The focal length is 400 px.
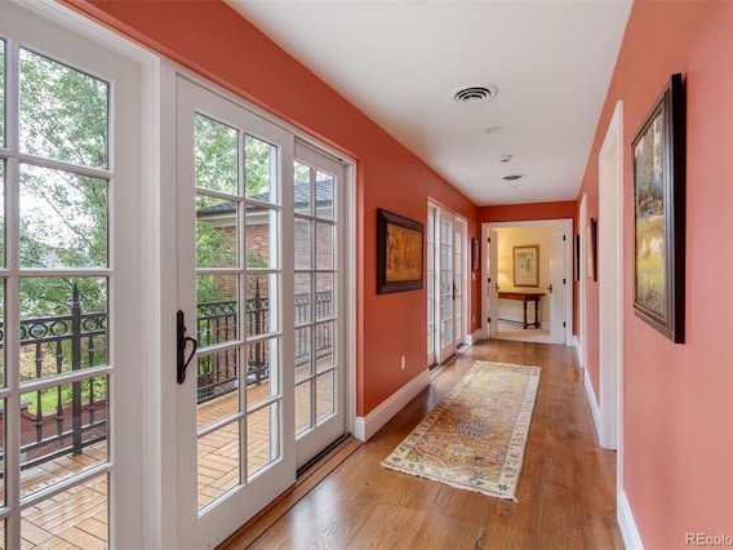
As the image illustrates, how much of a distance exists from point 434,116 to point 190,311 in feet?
7.30

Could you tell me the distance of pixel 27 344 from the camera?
1.15 meters

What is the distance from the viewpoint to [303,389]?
244cm

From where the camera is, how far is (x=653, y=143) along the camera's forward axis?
129 cm

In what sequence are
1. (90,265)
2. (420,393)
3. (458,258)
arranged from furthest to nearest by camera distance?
1. (458,258)
2. (420,393)
3. (90,265)

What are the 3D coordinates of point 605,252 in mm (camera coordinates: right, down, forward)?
(1673, -158, 2829)

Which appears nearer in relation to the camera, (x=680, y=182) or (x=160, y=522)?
(x=680, y=182)

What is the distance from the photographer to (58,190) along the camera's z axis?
1.23 metres

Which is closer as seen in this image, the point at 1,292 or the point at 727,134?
the point at 727,134

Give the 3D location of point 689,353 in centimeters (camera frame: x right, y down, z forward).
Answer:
(84, 20, 105)

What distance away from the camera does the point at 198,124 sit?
165 centimetres

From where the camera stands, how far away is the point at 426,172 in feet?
14.0

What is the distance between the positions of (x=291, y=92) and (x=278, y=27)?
0.31 m

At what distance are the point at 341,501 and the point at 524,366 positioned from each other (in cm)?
360

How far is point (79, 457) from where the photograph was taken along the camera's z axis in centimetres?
130

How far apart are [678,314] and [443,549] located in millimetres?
1384

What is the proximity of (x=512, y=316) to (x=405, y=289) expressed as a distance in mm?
6179

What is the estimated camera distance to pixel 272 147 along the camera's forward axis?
2066 mm

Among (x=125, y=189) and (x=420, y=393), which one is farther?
(x=420, y=393)

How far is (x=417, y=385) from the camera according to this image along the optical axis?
12.8 feet

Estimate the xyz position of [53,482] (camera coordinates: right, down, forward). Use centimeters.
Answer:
(-99, 66, 123)

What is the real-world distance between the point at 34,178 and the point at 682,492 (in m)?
2.06

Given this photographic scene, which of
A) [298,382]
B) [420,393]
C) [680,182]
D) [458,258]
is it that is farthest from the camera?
[458,258]
